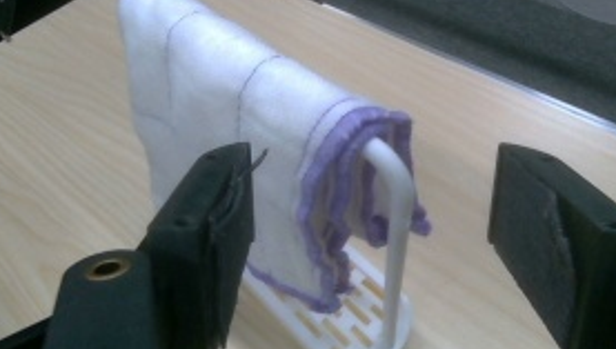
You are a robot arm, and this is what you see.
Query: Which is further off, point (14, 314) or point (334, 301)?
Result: The farther one is point (14, 314).
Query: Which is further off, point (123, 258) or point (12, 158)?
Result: The farther one is point (12, 158).
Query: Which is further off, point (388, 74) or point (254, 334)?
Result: The farther one is point (388, 74).
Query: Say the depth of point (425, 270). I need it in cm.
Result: I'd estimate 32.7 cm.
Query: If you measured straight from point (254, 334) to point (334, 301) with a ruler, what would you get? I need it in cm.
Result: Roughly 10.2 cm in a straight line.
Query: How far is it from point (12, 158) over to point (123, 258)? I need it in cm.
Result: roughly 42.7 cm
